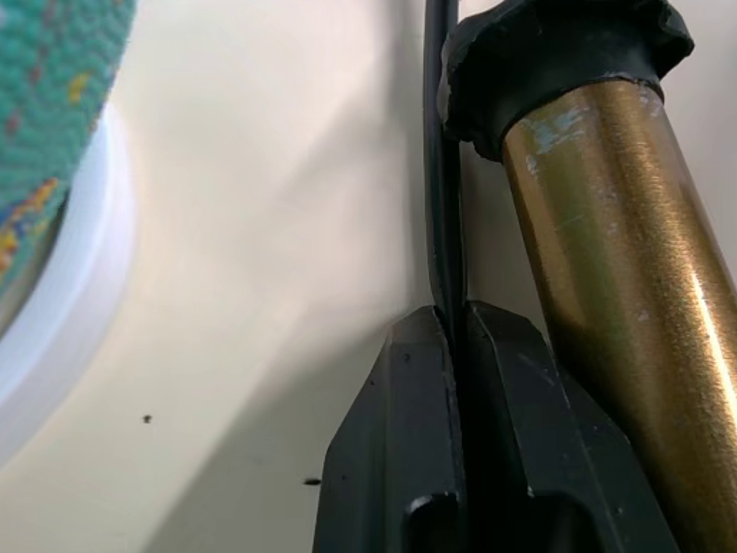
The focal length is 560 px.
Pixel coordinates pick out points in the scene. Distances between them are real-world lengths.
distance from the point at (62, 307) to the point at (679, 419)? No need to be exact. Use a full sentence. The distance separating the point at (62, 307) and the point at (679, 419) is roughly 0.09 m.
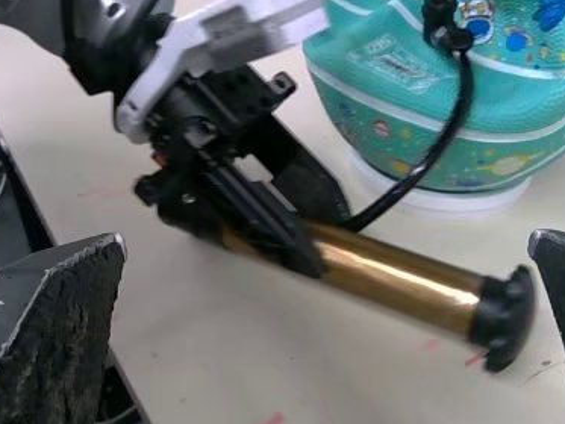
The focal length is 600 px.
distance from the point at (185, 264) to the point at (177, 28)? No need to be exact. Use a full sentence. The distance separating the point at (185, 264) and the point at (177, 28) is roughly 0.13 m.
